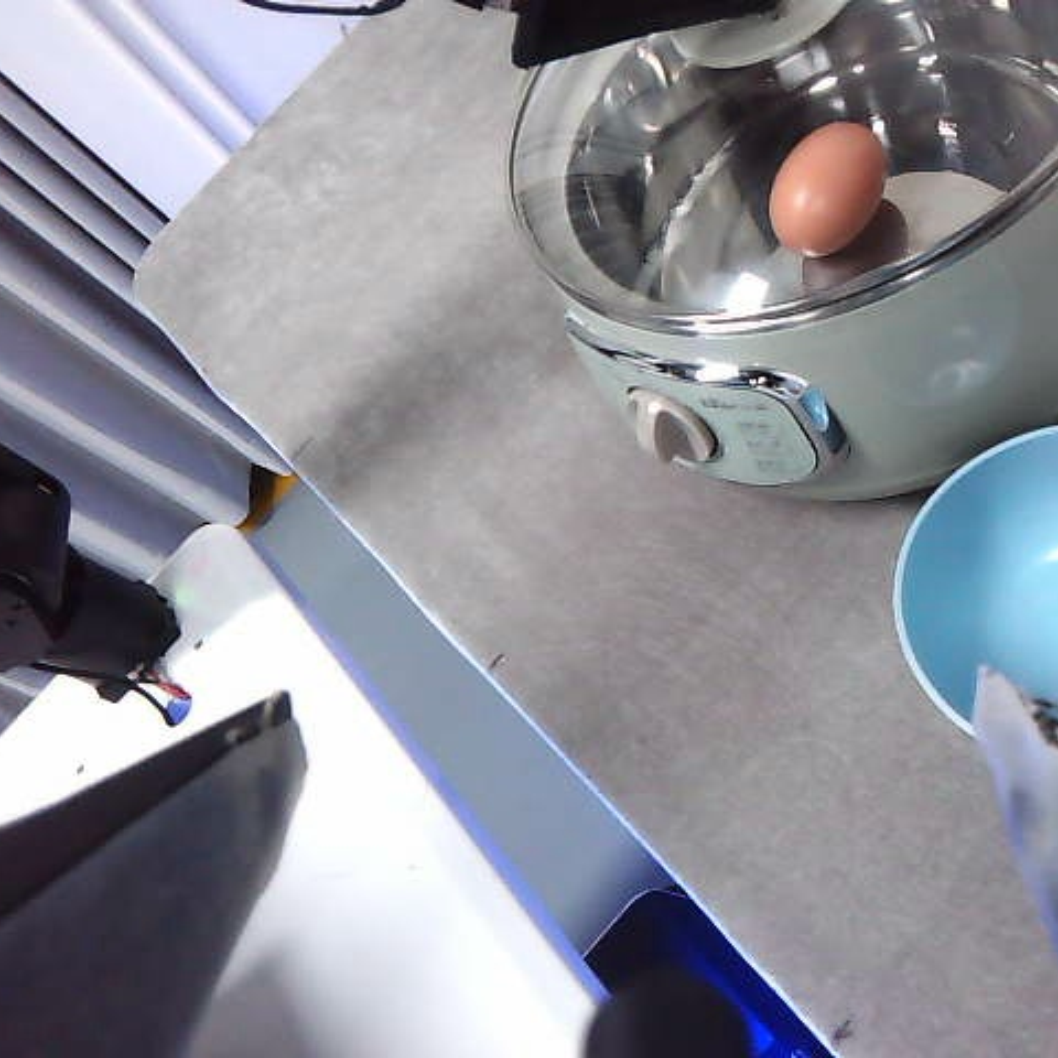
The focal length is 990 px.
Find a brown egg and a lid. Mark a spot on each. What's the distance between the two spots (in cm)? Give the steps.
Brown egg: pixel (827, 186), depth ≈ 39.6 cm
Lid: pixel (651, 142), depth ≈ 44.7 cm
Difference across the image ≈ 7.9 cm
Depth difference = 44.7 - 39.6 = 5.1 cm
Total distance = √(difference across the image² + depth difference²) = √(7.9² + 5.1²) = 9.4 cm
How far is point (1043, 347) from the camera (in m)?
0.334
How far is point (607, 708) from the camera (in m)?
0.430
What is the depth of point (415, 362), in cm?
59.1
